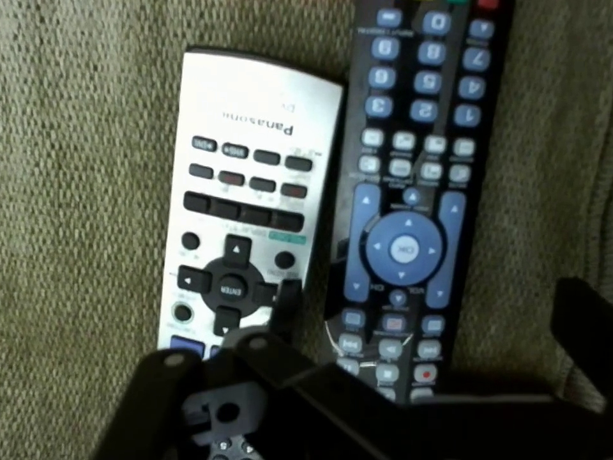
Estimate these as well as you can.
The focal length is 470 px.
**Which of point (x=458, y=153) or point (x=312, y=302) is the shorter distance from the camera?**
Point (x=458, y=153)

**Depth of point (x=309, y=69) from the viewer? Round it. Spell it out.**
Fifteen centimetres

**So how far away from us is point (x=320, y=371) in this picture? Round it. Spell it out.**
Ten centimetres

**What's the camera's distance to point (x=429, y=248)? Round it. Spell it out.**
Fifteen centimetres

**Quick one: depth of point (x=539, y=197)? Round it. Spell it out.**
Seventeen centimetres

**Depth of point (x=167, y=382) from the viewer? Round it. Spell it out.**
Ten centimetres

